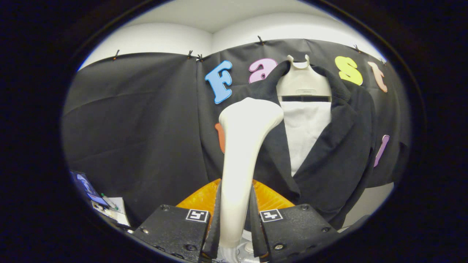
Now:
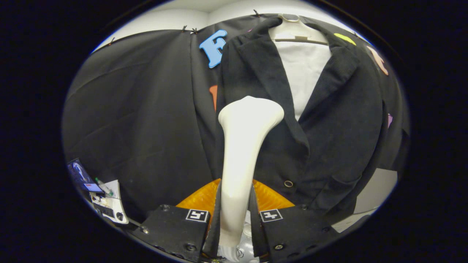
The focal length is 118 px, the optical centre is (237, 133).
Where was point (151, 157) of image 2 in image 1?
[158, 184]
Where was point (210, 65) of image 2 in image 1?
[216, 101]
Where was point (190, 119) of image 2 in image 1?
[196, 152]
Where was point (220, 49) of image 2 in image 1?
[225, 84]
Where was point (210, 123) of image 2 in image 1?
[215, 158]
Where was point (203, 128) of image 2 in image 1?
[209, 161]
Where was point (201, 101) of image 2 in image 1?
[207, 136]
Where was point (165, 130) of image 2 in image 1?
[172, 162]
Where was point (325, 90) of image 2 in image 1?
[317, 156]
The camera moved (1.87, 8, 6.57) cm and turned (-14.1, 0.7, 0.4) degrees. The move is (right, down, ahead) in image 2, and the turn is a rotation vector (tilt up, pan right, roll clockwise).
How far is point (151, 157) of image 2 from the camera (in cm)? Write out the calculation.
Match in image 1: (158, 184)
Lens distortion: too large to triangulate
Depth ≈ 67.9 cm
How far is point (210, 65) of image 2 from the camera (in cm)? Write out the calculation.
Match in image 1: (216, 101)
Lens distortion: too large to triangulate
Depth ≈ 69.0 cm
